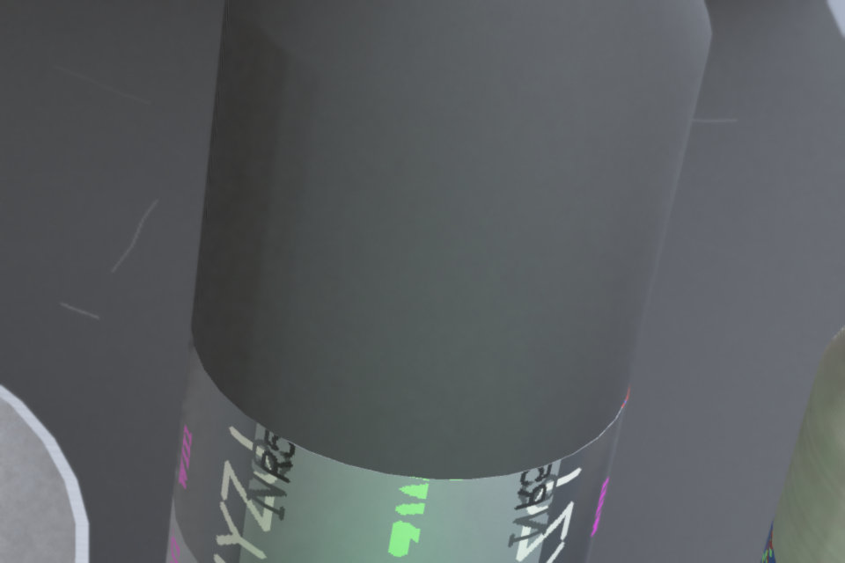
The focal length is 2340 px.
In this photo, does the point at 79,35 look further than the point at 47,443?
Yes

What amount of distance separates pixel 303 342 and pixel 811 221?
0.438m

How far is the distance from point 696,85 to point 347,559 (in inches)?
4.36

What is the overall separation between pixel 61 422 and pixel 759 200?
28.3 centimetres

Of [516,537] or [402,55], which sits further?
[516,537]

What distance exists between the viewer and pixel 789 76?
91.6cm

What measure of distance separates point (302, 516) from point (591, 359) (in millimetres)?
62

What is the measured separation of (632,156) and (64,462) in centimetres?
21.9

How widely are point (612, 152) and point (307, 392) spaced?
0.073 metres

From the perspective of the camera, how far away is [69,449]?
0.666 metres

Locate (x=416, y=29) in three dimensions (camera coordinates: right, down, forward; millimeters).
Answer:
(-1, -42, 386)

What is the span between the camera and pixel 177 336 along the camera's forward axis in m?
0.718

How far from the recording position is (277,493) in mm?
440

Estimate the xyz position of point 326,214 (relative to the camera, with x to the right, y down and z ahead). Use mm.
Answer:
(-16, -12, 404)

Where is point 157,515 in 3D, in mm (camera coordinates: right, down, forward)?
(-73, 65, 648)

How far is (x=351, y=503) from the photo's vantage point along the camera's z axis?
43.4 centimetres

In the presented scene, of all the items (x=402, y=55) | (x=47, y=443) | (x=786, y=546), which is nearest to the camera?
(x=402, y=55)

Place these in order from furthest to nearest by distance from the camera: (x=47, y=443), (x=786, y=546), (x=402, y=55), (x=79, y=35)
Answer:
1. (x=79, y=35)
2. (x=47, y=443)
3. (x=786, y=546)
4. (x=402, y=55)

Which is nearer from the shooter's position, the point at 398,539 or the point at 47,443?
the point at 398,539

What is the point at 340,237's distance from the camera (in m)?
0.405

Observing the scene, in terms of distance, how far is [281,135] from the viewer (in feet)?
1.324

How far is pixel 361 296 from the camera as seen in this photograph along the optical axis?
0.410 meters

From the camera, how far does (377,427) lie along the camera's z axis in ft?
1.390
